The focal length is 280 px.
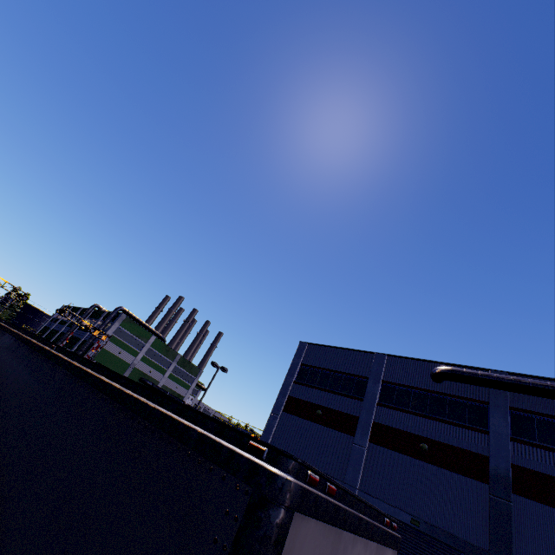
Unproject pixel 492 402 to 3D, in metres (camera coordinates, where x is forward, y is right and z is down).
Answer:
(18.05, 13.96, 8.15)

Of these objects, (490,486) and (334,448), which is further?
(334,448)

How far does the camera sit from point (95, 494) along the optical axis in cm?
203

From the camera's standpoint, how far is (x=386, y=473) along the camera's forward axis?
60.6 ft

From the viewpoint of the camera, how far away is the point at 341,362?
2564 cm

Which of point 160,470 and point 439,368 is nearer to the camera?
point 160,470

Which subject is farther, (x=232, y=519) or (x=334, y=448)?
(x=334, y=448)

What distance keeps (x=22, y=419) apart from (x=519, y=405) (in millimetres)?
23969

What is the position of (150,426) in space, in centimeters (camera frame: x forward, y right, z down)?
(222, -102, 119)

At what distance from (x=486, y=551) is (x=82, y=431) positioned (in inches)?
833

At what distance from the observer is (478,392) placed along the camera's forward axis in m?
19.0

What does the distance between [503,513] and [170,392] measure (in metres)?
61.7

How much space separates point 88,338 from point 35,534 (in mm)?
65850

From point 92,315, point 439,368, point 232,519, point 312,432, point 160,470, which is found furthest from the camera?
point 92,315

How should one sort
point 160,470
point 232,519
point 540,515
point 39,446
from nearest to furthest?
point 232,519 < point 160,470 < point 39,446 < point 540,515

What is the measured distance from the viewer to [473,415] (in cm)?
1833

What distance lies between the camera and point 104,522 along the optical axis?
6.02ft

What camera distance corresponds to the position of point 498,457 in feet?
53.2

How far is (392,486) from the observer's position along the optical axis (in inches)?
703

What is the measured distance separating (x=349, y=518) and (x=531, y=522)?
20.5 meters

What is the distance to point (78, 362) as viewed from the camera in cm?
374

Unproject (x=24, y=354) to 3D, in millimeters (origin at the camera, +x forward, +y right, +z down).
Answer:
(4984, -4540, 1378)

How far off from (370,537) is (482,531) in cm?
1977
